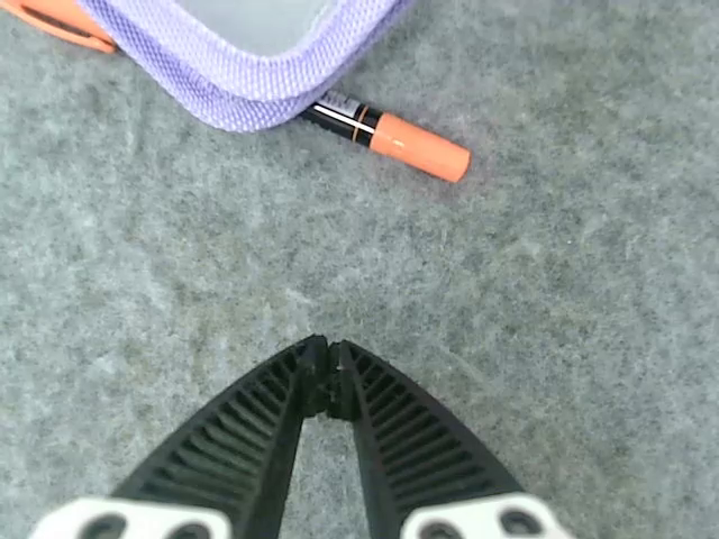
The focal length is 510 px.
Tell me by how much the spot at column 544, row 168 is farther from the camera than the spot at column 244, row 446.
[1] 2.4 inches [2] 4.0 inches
[1] 2.4 inches
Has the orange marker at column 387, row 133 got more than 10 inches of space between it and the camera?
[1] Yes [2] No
[2] No
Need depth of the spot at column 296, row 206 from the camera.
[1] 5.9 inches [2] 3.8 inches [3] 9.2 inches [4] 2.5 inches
[1] 5.9 inches
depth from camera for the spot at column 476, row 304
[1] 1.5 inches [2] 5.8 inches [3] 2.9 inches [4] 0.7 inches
[2] 5.8 inches
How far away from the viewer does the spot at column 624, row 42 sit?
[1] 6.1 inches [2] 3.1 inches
[1] 6.1 inches
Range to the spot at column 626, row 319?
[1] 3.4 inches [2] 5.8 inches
[2] 5.8 inches
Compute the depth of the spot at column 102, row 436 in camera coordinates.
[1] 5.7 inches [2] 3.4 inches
[1] 5.7 inches
